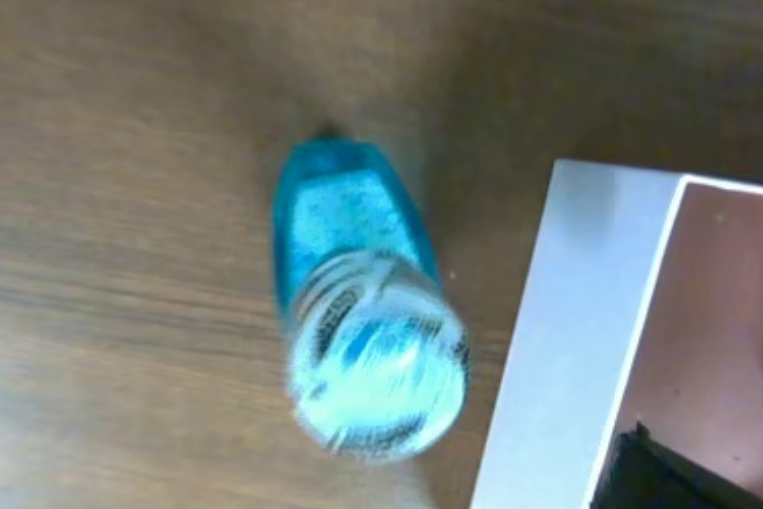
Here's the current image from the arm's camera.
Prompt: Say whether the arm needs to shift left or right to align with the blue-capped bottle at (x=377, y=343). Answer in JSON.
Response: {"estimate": "right"}

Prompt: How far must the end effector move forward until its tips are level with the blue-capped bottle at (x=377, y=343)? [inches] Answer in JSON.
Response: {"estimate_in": 2.3}

